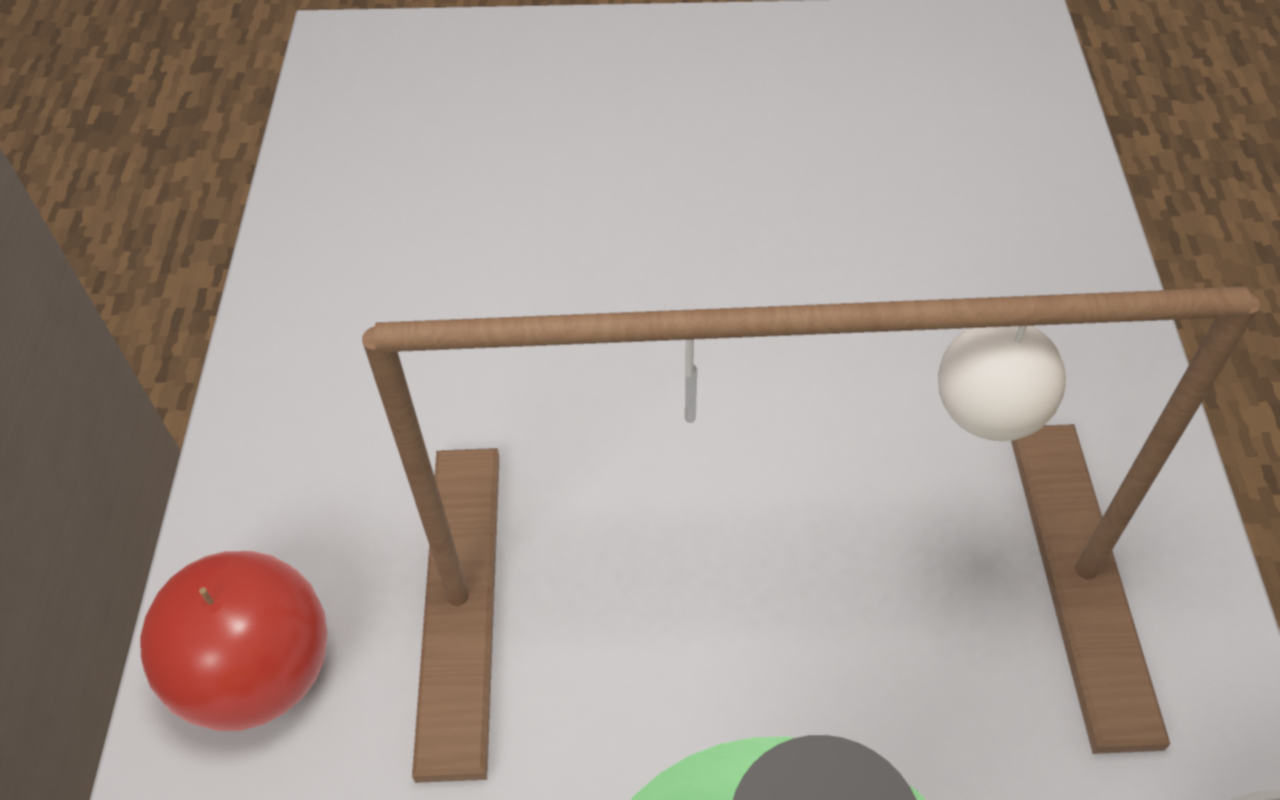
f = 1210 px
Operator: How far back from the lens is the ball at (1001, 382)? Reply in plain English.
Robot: Approximately 40.2 centimetres.
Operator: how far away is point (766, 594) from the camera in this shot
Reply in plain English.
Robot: 55.1 centimetres, roughly.
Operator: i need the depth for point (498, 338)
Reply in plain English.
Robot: I'd say 38.8 centimetres.
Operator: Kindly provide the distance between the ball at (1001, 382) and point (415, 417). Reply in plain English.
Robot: 20.1 centimetres
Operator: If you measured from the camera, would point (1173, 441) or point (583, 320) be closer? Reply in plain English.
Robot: point (583, 320)
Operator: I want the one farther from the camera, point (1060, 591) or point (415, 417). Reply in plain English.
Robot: point (1060, 591)
